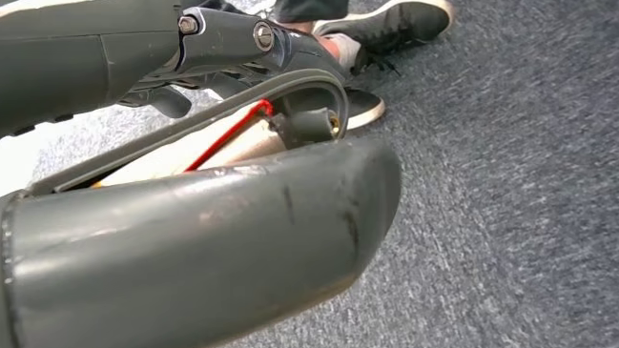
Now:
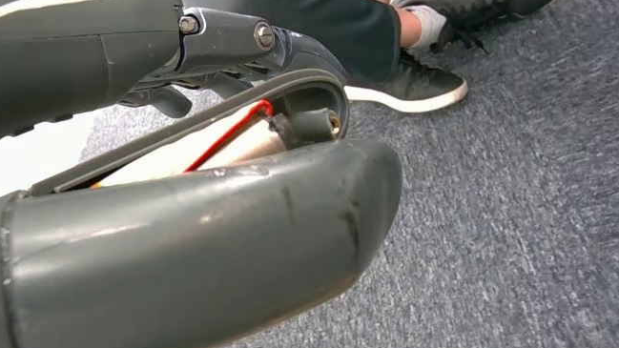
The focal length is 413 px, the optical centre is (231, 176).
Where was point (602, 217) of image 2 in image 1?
[498, 215]
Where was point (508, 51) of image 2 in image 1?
[417, 73]
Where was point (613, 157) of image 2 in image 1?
[503, 163]
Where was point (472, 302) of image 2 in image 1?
[400, 301]
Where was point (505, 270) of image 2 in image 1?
[425, 269]
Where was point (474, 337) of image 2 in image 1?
[403, 333]
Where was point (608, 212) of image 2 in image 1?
[502, 210]
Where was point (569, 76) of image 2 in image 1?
[466, 94]
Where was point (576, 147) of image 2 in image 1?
[475, 155]
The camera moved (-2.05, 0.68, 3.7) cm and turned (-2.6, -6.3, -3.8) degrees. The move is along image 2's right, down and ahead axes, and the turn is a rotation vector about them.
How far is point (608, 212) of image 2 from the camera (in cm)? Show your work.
Same point in image 1: (502, 210)
Lens distortion: small
Corrected for the turn = (502, 210) rotated by (2.6, 6.3, 3.8) degrees = (568, 214)
Parallax in x = 568 - 608 = -40 px
Pixels from centre = 568 - 231 = 337 px
Depth = (focal length · move right - pixels from centre · move ahead) / parallax = (413 · (-2.05) - 337 · 3.7) / (-40) = (-846.65 - 1246.9) / (-40) = -2093.55 / (-40) = 52.3 cm
